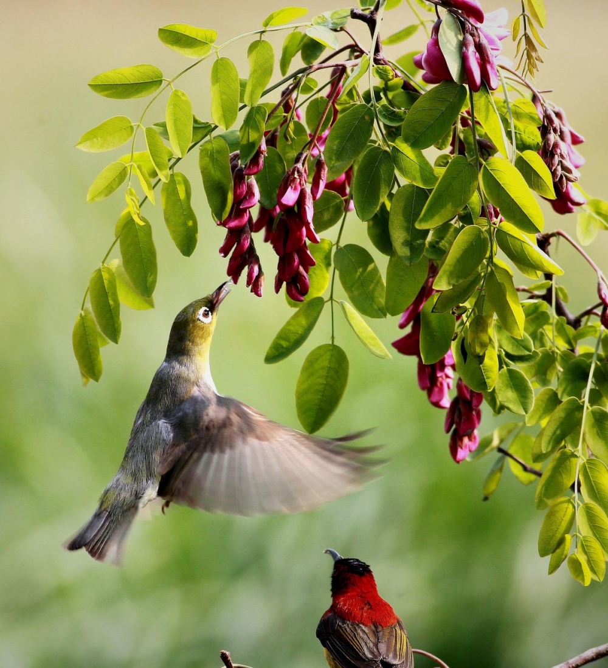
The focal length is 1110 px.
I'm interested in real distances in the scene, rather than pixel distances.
- What's the distance between pixel [138, 506] and pixel [316, 378]?
- 4.2 inches
- Please estimate how far pixel [494, 291] lies from the green leaf seen at [321, 385].
- 3.1 inches
- Checking: how far is pixel [316, 378] from my camera right now?
- 15.5 inches
- Find the depth of the green leaf seen at [321, 385].
- 15.5 inches
